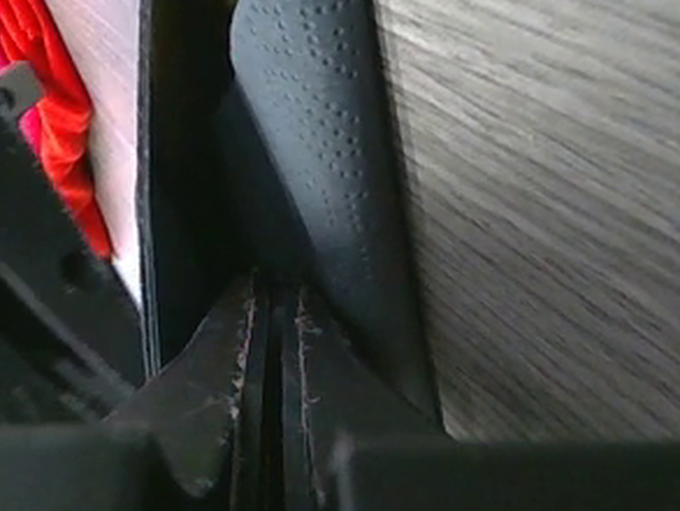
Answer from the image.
The spot at column 247, row 245 and the spot at column 618, row 3: which of them is farther from the lens? spot at column 247, row 245
The spot at column 312, row 354 and the spot at column 660, row 152: which of them is farther from the lens? spot at column 312, row 354
The spot at column 662, row 265 and the spot at column 488, row 421: which of them is farther from the lens? spot at column 488, row 421
Could you estimate how far the spot at column 609, row 402 is from the camera, in cm? 9.5
